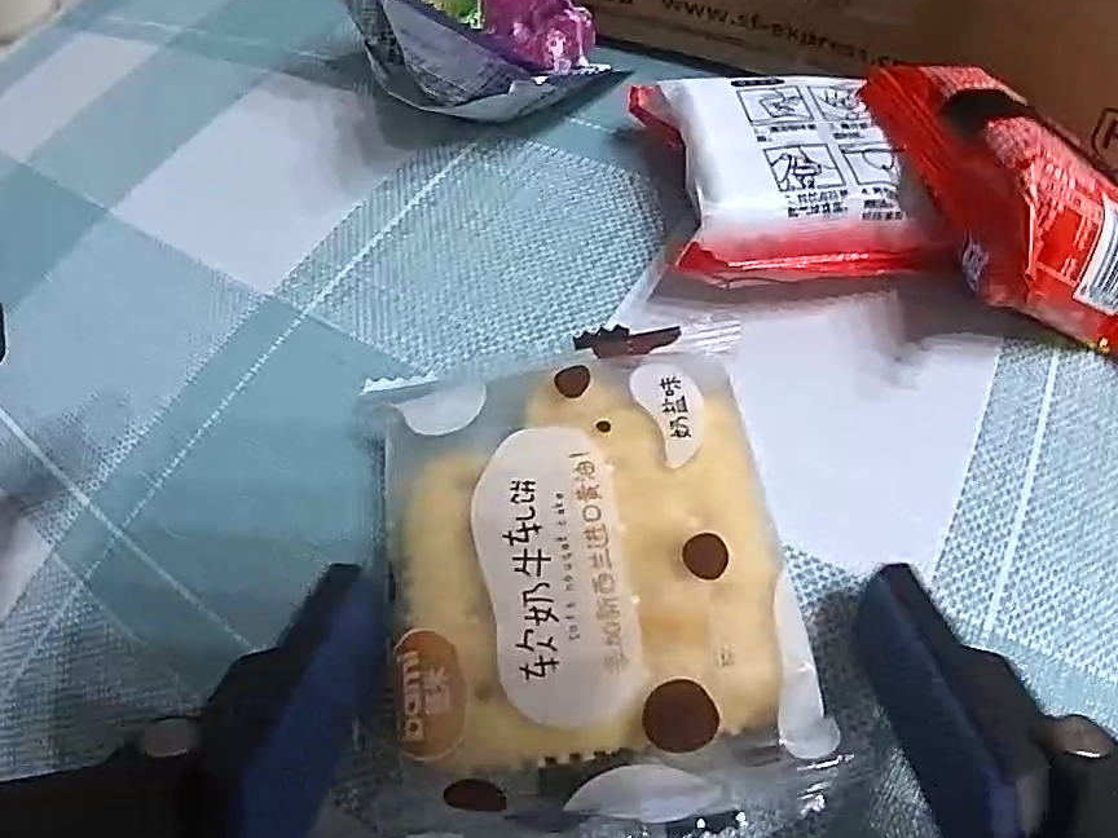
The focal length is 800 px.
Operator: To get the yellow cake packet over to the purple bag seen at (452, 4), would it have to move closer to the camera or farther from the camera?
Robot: farther
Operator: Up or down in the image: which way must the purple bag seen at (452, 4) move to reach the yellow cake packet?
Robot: down
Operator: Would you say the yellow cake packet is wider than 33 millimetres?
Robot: yes
